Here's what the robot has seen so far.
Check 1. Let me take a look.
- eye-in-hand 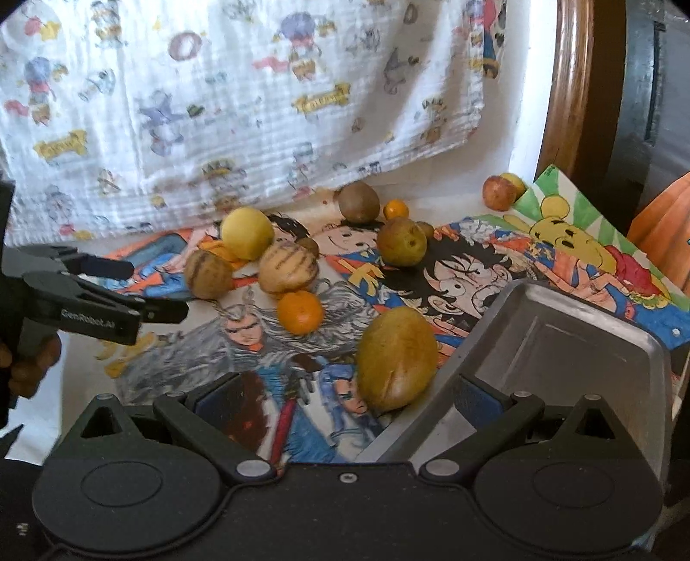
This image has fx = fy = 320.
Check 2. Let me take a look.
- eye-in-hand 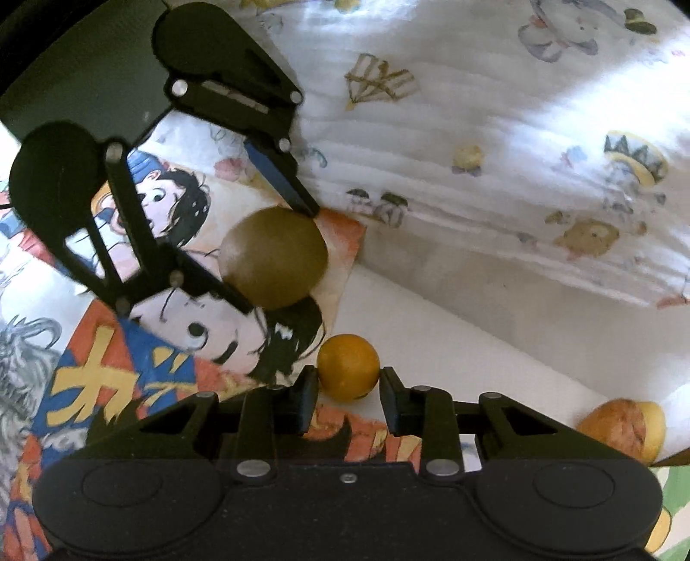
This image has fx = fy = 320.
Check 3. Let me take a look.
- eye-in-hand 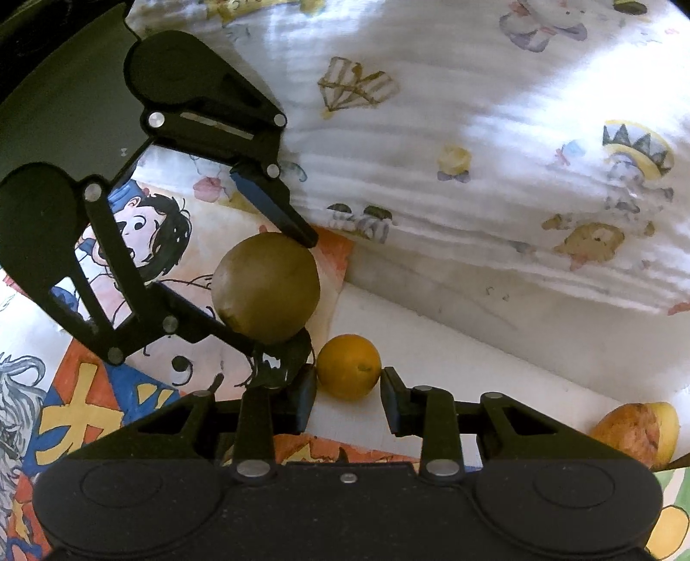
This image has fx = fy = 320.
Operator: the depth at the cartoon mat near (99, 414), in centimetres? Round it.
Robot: Its depth is about 11 centimeters.
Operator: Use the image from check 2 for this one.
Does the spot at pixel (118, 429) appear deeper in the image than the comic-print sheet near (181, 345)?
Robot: no
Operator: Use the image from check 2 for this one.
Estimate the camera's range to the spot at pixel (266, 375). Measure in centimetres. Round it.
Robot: The camera is 16 centimeters from the spot at pixel (266, 375).
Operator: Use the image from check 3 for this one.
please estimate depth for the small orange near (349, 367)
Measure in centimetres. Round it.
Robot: Maybe 13 centimeters.
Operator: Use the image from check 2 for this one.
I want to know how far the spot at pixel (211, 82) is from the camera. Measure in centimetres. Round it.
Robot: Estimated at 11 centimeters.
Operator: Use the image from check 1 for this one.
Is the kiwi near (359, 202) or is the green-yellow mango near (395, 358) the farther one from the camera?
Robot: The kiwi.
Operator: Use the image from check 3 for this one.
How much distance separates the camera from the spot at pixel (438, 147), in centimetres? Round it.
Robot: The depth is 12 centimeters.
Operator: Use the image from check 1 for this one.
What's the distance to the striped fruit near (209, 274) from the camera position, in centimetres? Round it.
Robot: That's 26 centimeters.
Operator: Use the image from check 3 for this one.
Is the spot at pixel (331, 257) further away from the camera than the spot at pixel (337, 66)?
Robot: yes
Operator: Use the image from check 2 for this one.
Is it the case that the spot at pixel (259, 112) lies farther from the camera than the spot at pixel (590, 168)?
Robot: yes
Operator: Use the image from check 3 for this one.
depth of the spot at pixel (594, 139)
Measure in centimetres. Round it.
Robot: Maybe 8 centimeters.
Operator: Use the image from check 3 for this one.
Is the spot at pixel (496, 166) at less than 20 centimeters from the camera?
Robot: yes
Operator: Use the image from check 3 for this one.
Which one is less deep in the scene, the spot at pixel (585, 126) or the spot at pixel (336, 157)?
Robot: The nearer one is the spot at pixel (585, 126).
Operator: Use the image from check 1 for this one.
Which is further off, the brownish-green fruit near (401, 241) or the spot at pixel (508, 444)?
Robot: The brownish-green fruit near (401, 241) is the farther one.
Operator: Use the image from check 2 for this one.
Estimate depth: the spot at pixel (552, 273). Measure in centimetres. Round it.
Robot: Depth: 15 centimeters.
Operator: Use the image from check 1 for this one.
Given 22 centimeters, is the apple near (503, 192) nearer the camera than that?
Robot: no
